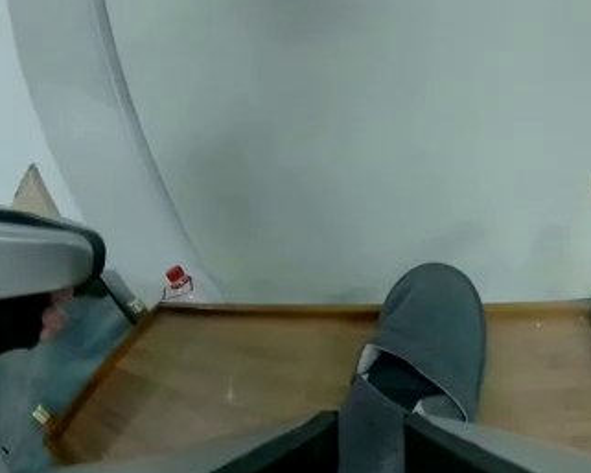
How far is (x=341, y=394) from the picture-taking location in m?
0.232

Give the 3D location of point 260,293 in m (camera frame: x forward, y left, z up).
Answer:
(0.595, 0.077, -0.121)

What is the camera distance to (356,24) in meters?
0.321

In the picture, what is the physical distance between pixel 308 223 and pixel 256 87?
23.0 centimetres

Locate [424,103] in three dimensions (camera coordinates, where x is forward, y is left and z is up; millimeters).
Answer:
(332, -162, 184)

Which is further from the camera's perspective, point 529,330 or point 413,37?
point 413,37

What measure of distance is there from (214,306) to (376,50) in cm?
43.6

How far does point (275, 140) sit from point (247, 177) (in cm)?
8.3

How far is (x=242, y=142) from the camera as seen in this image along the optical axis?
46.0cm

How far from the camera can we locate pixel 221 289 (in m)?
0.632

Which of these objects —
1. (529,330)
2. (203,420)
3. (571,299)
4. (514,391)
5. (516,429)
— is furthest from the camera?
(571,299)

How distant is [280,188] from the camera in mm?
471

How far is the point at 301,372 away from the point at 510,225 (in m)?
0.376

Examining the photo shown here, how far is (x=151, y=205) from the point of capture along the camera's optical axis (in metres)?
0.561

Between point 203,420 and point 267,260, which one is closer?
point 203,420

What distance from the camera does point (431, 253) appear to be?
41.9cm

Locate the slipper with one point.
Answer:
(431, 334)

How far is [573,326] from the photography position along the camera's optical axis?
17.3 cm
